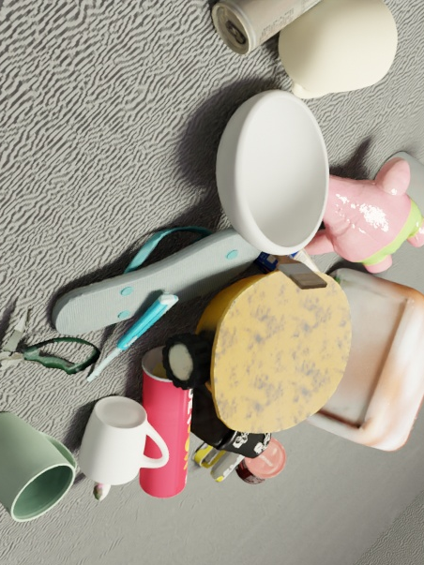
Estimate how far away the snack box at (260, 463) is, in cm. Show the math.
Edges: (240, 478), (284, 447)
True size parallel to the image plane ≈ 9.3 cm
Size in pixels = √((284 - 240)² + (478 - 447)²) = 54 px
Focal length ≈ 860 px
Distance from the camera = focal length × true size / size in pixels = 860 × 9.3 / 54 = 148.1 cm
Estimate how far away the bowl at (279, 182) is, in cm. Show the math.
Edges: (272, 89), (272, 254)
True size parallel to the image plane ≈ 18.2 cm
Size in pixels = 254 - 89 = 165 px
Distance from the camera = focal length × true size / size in pixels = 860 × 18.2 / 165 = 94.9 cm
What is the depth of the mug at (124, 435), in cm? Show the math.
Edges: (78, 455), (169, 455)
True size parallel to the image plane ≈ 11.8 cm
Size in pixels = 169 - 78 = 91 px
Distance from the camera = focal length × true size / size in pixels = 860 × 11.8 / 91 = 111.5 cm
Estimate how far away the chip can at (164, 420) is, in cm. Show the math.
Edges: (162, 348), (158, 498)
True size parallel to the image plane ≈ 20.3 cm
Size in pixels = √((162 - 158)² + (498 - 348)²) = 150 px
Distance from the camera = focal length × true size / size in pixels = 860 × 20.3 / 150 = 116.4 cm
